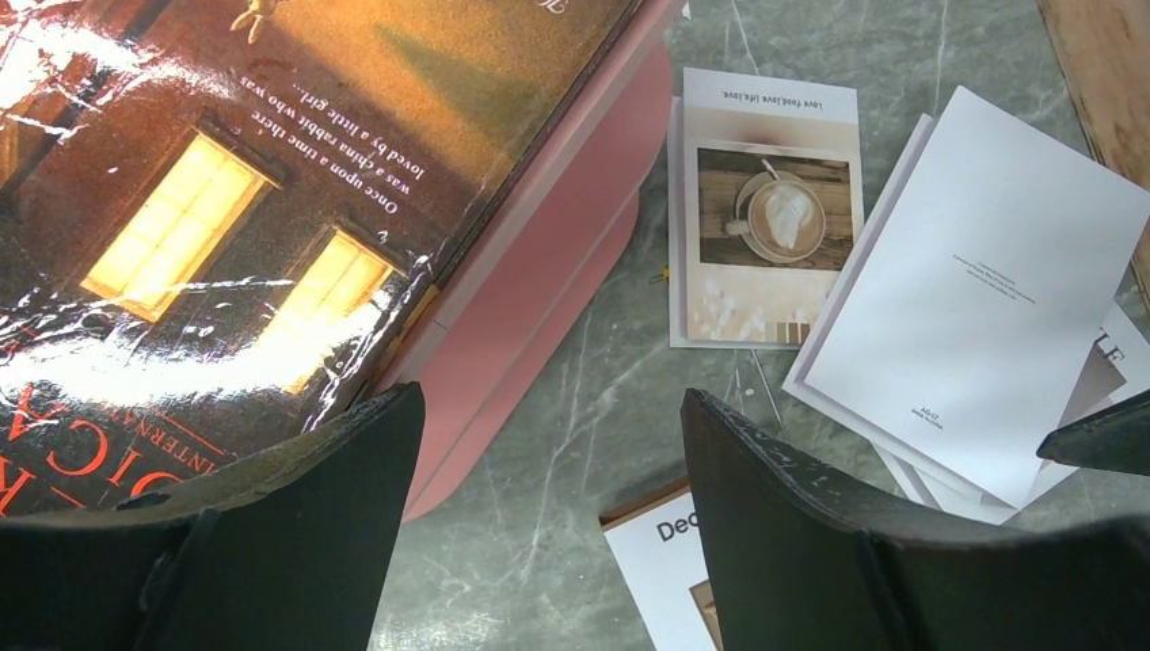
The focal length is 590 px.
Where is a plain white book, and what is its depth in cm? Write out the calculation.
Pixel: (975, 305)
Edge pixels: (877, 239), (1088, 349)
Size in the image = √((1088 − 877)² + (349 − 239)²) = 238 px
True size ≈ 17.3 cm
Distance from the camera = focal length × true size ÷ size in the image = 590 × 17.3 ÷ 238 = 42.9 cm
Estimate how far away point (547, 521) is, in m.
0.485
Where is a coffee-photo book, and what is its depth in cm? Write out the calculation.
Pixel: (768, 182)
Edge pixels: (764, 346), (770, 79)
Size in the image = √((770 − 764)² + (346 − 79)²) = 267 px
True size ≈ 22.2 cm
Distance from the camera = focal length × true size ÷ size in the image = 590 × 22.2 ÷ 267 = 49.1 cm
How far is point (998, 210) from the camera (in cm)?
43.5
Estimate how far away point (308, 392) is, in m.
0.126
